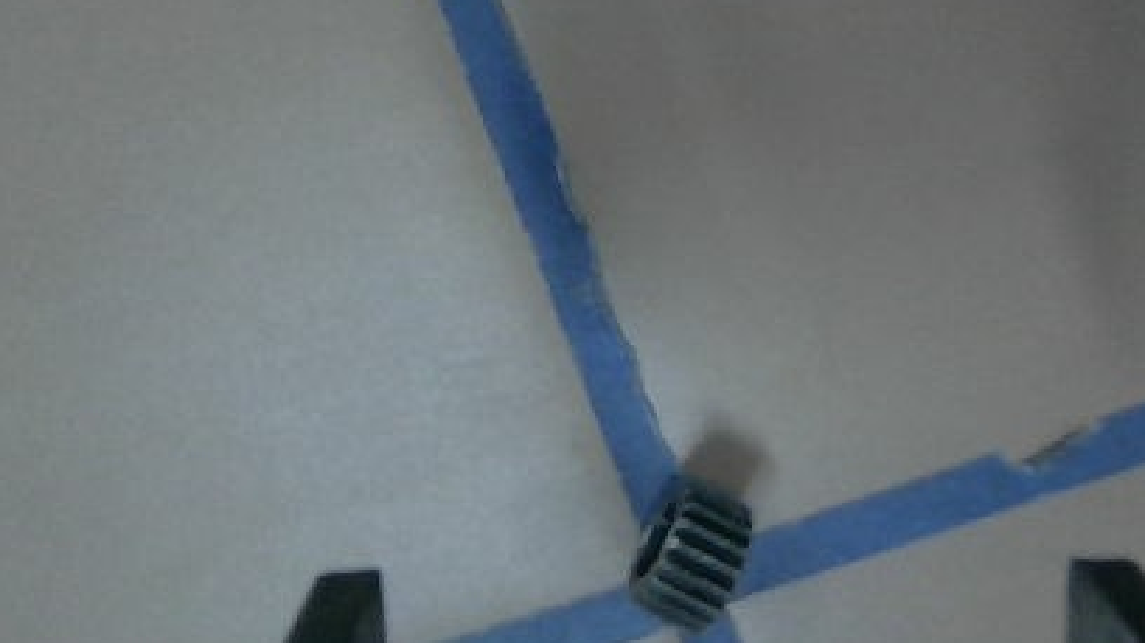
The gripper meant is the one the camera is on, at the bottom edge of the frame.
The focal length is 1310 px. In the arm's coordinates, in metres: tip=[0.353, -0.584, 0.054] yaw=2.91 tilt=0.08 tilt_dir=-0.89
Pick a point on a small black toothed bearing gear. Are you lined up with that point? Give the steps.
Small black toothed bearing gear: pixel (694, 543)
Where the gripper would land: (716, 473)
Offset right in the picture ≈ -0.003 m
Offset up in the picture ≈ -0.010 m
Picture right, in the arm's axes = (cos(yaw), sin(yaw)) = (cos(2.91), sin(2.91)) = (-0.973, 0.230)
Picture up, in the arm's axes = (-sin(yaw), cos(yaw)) = (-0.230, -0.973)
Move = offset right × picture right + offset up × picture up = -0.003 × (-0.973, 0.230) + (-0.010) × (-0.230, -0.973) = (0.005, 0.009) m
New position = tip + move = (0.353, -0.584) + (0.005, 0.009) = (0.358, -0.575) m
Distance to move = √(0.005² + 0.009²) = 0.010 m
Lined up (within 0.02 m)? 0.010 < 0.02, so yes
